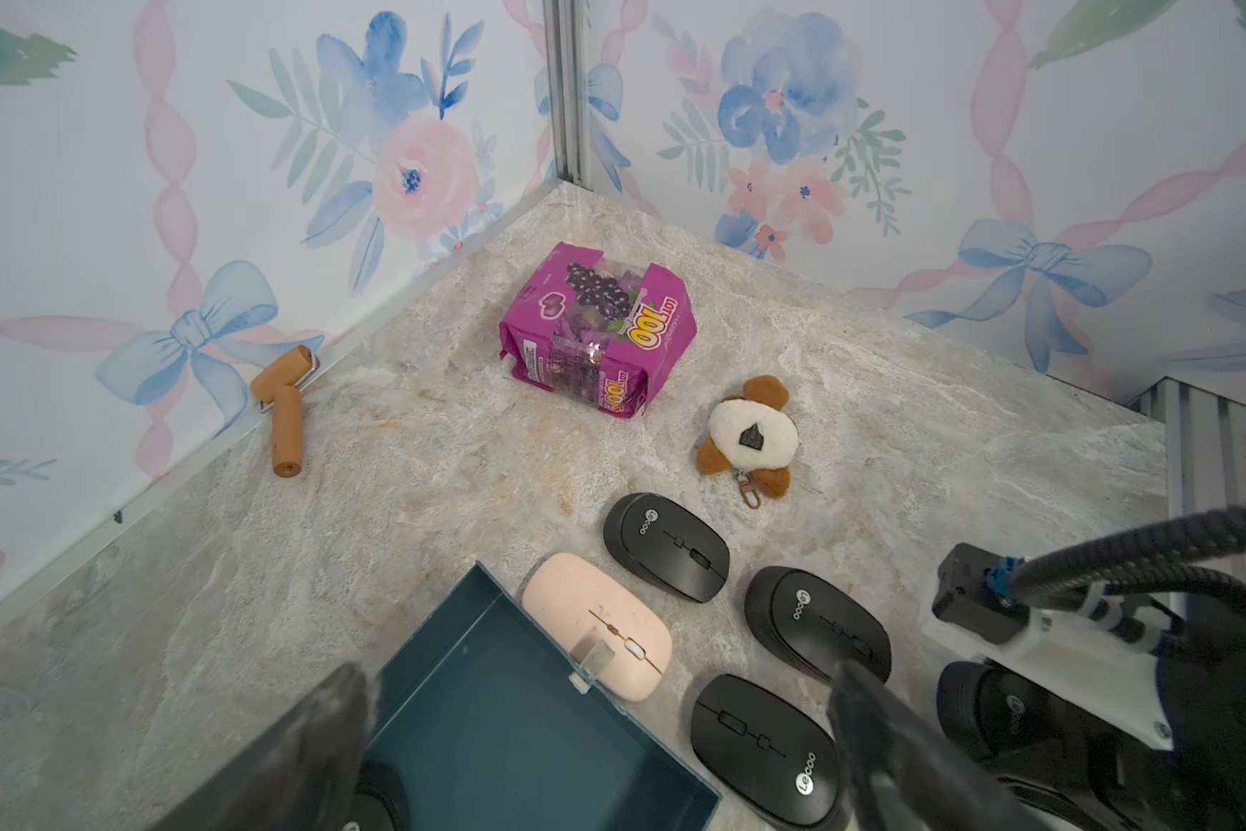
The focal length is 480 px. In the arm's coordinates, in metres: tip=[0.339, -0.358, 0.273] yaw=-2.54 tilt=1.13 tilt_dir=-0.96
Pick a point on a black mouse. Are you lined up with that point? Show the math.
Black mouse: at (809, 623)
Going straight down, the gripper lands at: (611, 770)
Gap right in the picture ≈ 0.132 m
Gap up in the picture ≈ 0.073 m
Picture right, in the arm's axes = (cos(yaw), sin(yaw)) = (cos(-2.54), sin(-2.54)) = (-0.824, -0.566)
Picture up, in the arm's axes = (-sin(yaw), cos(yaw)) = (0.566, -0.824)
Move = gap right × picture right + gap up × picture up = 0.132 × (-0.824, -0.566) + 0.073 × (0.566, -0.824) = (-0.067, -0.135) m
New position = tip + move = (0.339, -0.358) + (-0.067, -0.135) = (0.272, -0.493) m
Distance to move = √((-0.067)² + (-0.135)²) = 0.151 m
Lined up (within 0.02 m)? 0.151 ≥ 0.02, so no
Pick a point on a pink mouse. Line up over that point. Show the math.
Pink mouse: at (580, 606)
Going straight down, the gripper lands at: (611, 770)
Gap right in the picture ≈ -0.020 m
Gap up in the picture ≈ 0.086 m
Picture right, in the arm's axes = (cos(yaw), sin(yaw)) = (cos(-2.54), sin(-2.54)) = (-0.824, -0.566)
Picture up, in the arm's axes = (-sin(yaw), cos(yaw)) = (0.566, -0.824)
Move = gap right × picture right + gap up × picture up = -0.020 × (-0.824, -0.566) + 0.086 × (0.566, -0.824) = (0.065, -0.060) m
New position = tip + move = (0.339, -0.358) + (0.065, -0.060) = (0.404, -0.418) m
Distance to move = √(0.065² + (-0.060)²) = 0.088 m
Lined up to begin with (within 0.02 m)? 0.088 ≥ 0.02, so no
